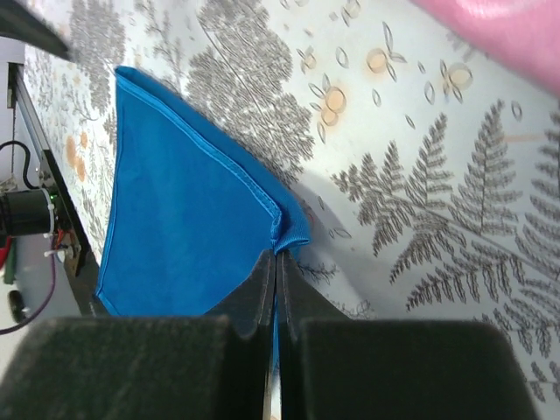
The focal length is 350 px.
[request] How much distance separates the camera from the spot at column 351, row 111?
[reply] 14.9 cm
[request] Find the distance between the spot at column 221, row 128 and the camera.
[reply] 21.3 cm
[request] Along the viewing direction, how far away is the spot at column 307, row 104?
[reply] 16.6 cm
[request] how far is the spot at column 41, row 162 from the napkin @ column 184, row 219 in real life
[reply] 41.8 cm
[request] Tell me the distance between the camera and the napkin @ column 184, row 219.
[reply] 24.7 cm
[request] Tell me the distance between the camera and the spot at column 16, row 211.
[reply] 43.8 cm
